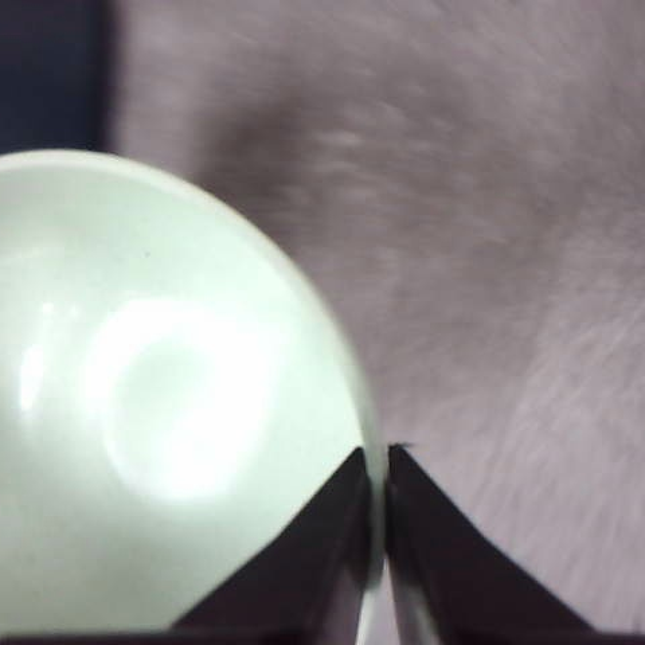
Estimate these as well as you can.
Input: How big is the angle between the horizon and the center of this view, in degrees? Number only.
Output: 73
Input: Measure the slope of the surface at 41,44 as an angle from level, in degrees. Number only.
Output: 2
